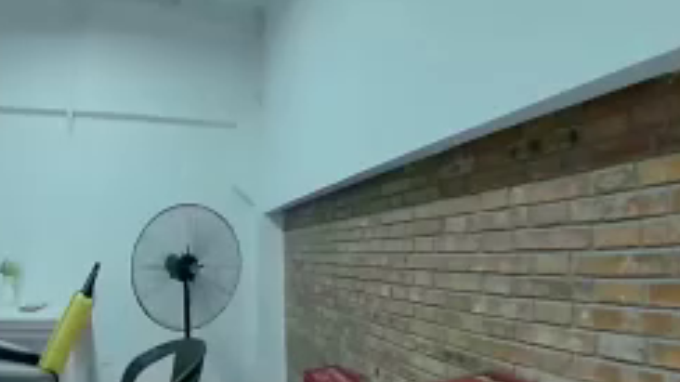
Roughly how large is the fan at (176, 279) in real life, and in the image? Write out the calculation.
Actual size ≈ 72.7 cm
Opposite edges: (151, 318), (219, 216)
Size in pixels = √((219 - 151)² + (318 - 216)²) = 123 px
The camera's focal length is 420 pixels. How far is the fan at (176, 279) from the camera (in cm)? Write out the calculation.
Depth = focal length · actual size / size in pixels = 420 · 72.7 / 123 = 248.2 cm
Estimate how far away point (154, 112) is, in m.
2.844
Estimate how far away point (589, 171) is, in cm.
84.9
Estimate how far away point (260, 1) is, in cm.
317.0
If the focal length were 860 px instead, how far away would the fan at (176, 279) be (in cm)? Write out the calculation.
Depth = focal length · actual size / size in pixels = 860 · 72.7 / 123 = 508.3 cm
